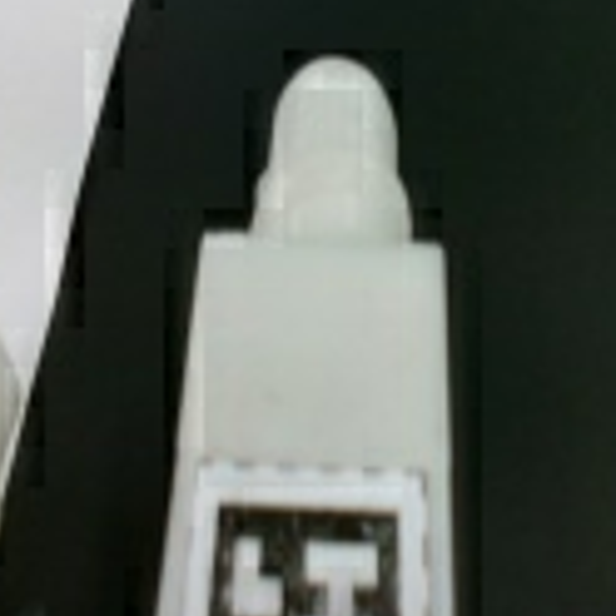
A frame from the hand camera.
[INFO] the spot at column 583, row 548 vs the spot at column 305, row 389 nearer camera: the spot at column 305, row 389
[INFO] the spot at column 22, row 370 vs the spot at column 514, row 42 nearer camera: the spot at column 22, row 370
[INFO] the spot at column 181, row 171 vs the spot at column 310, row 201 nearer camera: the spot at column 310, row 201
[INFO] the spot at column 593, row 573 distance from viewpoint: 4.4 in
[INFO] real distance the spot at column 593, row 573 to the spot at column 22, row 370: 3.5 in
